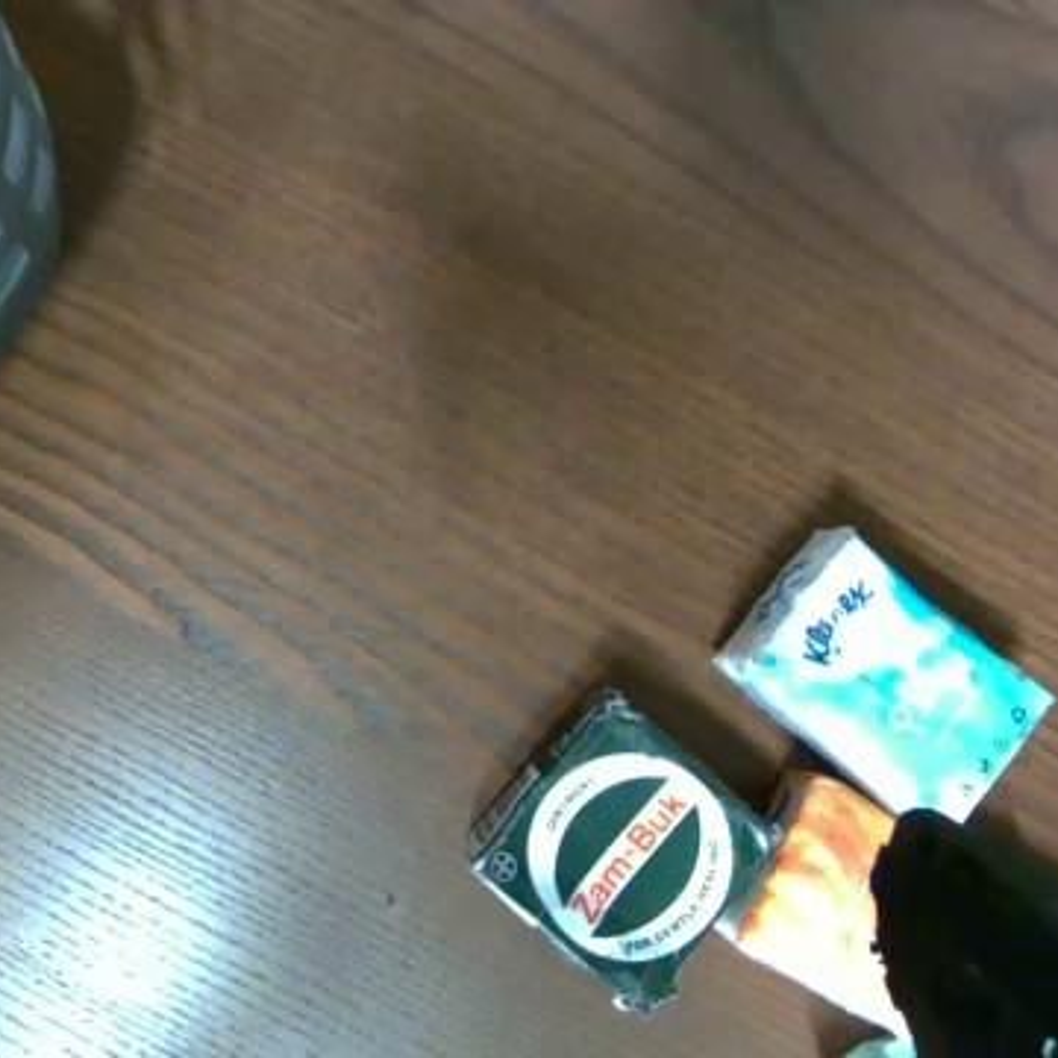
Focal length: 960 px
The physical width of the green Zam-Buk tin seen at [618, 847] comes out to 6 centimetres.
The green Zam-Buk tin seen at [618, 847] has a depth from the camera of 26 centimetres.
